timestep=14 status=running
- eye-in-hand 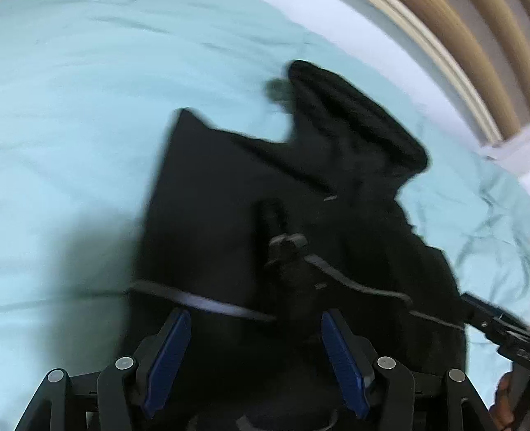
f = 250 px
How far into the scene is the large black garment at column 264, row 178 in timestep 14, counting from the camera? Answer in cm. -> ~23.5cm.
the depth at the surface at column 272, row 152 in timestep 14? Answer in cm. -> ~25.6cm.
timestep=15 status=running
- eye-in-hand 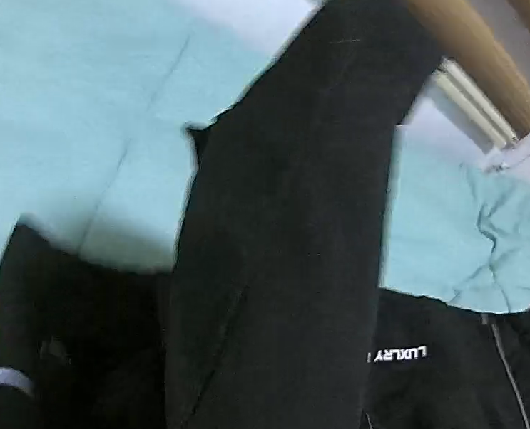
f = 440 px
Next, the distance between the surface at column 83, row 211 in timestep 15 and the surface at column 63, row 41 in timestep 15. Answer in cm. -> ~28.2cm.
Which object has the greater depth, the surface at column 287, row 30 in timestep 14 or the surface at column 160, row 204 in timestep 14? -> The surface at column 287, row 30 in timestep 14.
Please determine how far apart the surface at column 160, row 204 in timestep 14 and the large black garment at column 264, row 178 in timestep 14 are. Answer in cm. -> ~10.4cm.
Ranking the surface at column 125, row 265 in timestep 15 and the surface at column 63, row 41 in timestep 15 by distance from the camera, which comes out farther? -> The surface at column 63, row 41 in timestep 15.
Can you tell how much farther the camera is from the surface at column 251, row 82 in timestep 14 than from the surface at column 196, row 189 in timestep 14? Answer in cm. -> ~14.3cm.
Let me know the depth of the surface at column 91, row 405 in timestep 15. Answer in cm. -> ~29.2cm.
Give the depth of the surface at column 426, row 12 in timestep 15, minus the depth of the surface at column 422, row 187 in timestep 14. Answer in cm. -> 30.6cm.
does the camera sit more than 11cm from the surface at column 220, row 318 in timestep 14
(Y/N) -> Y.
